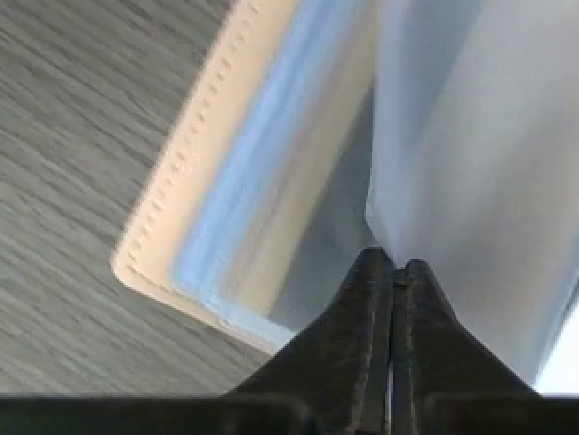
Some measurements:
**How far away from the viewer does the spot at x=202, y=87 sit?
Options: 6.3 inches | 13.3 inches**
6.3 inches

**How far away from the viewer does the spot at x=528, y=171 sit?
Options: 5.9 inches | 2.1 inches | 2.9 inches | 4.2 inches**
5.9 inches

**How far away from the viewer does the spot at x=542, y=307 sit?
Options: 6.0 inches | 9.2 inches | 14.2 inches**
6.0 inches

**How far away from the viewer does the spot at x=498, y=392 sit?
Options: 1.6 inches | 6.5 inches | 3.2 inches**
3.2 inches

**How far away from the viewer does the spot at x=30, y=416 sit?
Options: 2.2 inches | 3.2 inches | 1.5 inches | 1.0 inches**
1.5 inches

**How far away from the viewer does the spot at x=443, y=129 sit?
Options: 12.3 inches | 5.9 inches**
5.9 inches

